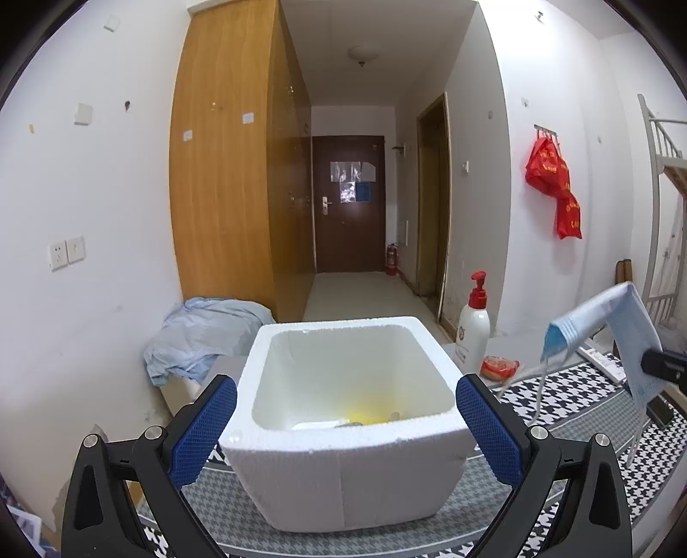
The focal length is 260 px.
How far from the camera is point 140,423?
2.726ft

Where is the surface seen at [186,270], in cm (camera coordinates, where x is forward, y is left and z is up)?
(131.4, 91.2, 16.1)

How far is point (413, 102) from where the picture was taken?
2370 mm

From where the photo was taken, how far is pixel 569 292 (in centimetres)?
132.4

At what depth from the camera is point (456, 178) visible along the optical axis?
1.755m

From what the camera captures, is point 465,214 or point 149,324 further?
point 465,214

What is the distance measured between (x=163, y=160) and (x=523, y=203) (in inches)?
77.34

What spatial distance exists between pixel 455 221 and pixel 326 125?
2.585 metres

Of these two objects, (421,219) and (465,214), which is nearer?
(465,214)

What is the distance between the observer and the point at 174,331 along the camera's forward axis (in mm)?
1081

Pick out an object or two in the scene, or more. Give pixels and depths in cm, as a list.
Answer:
- box (352, 468): 14.1 cm

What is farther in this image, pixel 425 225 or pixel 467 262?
pixel 425 225

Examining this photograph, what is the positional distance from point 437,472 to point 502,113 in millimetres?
1637

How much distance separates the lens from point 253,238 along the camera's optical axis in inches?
50.25

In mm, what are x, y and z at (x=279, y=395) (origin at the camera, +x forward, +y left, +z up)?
(260, 69, -103)

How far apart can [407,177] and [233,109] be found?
244.3cm

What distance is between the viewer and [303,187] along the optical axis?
2.631 metres

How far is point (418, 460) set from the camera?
14.6cm
